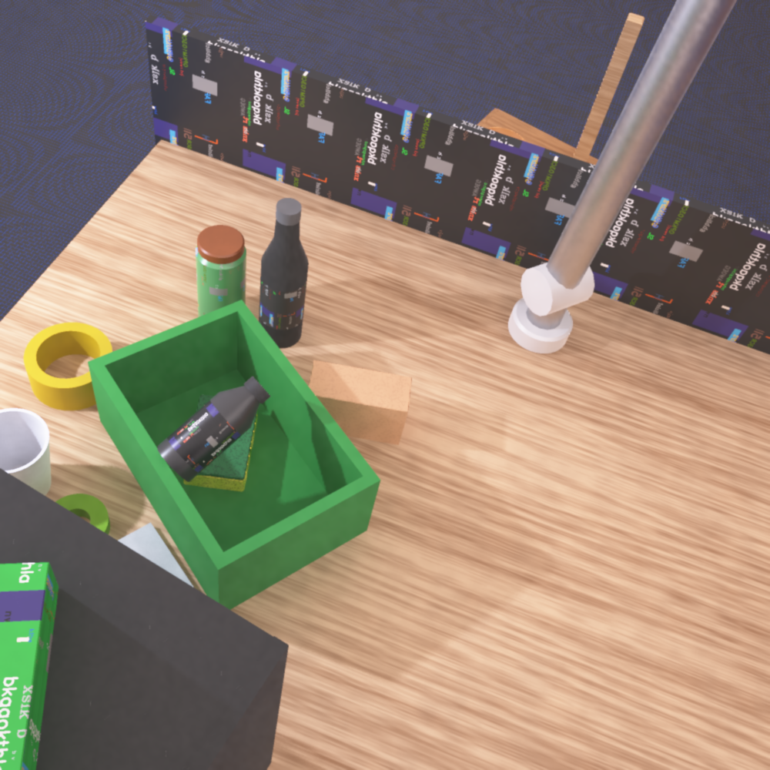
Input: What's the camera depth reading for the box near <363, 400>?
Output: Roughly 105.7 cm from the viewpoint.
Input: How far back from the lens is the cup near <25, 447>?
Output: Somewhere near 100.2 cm.
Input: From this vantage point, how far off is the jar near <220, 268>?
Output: 107.8 cm from the camera.
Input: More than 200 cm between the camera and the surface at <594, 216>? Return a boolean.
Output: false
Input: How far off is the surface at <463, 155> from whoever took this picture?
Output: 123.4 cm, roughly.
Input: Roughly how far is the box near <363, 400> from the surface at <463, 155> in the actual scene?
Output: They're about 41.4 cm apart.
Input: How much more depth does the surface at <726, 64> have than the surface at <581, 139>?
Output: It's 129.8 cm farther away.
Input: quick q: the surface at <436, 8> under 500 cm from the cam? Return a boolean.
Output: true
